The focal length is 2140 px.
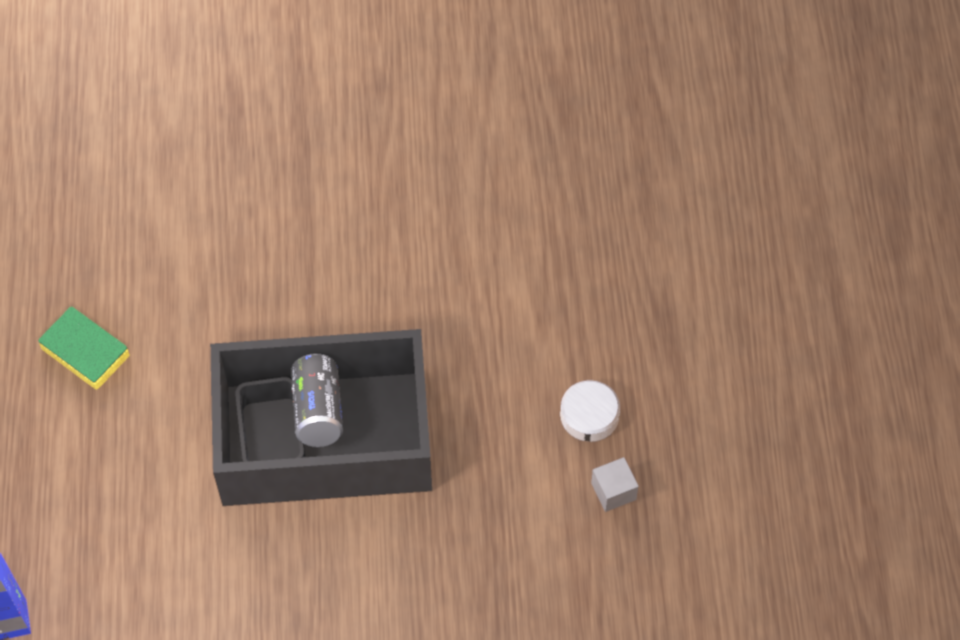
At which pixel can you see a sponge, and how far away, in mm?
(83,347), 3135 mm

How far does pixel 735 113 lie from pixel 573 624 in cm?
88.4

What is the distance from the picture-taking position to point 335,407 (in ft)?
9.800

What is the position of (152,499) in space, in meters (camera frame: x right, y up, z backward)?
(-0.467, -0.256, -3.052)

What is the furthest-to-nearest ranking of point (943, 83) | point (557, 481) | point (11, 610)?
point (943, 83) > point (557, 481) > point (11, 610)

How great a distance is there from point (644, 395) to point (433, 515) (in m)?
0.360

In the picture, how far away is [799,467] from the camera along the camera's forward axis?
307.2 centimetres

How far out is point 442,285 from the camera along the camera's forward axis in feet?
10.539

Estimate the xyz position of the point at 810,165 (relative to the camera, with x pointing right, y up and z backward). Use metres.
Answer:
(0.511, 0.239, -3.308)

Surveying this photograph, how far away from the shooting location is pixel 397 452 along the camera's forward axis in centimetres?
295.4

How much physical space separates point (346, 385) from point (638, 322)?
444 mm

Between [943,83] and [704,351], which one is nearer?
[704,351]

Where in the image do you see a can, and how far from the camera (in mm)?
(590, 411), 3076 mm

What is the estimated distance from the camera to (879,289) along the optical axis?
320.6 cm

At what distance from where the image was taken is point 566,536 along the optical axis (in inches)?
119.05

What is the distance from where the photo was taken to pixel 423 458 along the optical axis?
9.687 feet

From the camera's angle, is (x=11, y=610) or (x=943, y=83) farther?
(x=943, y=83)

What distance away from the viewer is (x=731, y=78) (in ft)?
11.101

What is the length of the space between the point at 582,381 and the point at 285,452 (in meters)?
0.441
